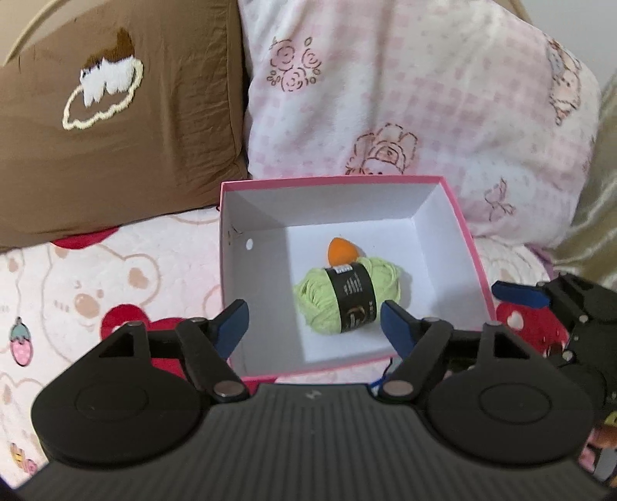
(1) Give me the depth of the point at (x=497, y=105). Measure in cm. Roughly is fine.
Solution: about 31 centimeters
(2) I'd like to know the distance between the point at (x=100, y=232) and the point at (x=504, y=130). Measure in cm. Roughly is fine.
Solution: about 62 centimeters
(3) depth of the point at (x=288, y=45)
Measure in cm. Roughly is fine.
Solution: about 28 centimeters
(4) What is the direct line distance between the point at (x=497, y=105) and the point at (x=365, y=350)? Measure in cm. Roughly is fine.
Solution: about 38 centimeters
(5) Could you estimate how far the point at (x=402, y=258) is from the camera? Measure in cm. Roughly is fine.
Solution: about 41 centimeters
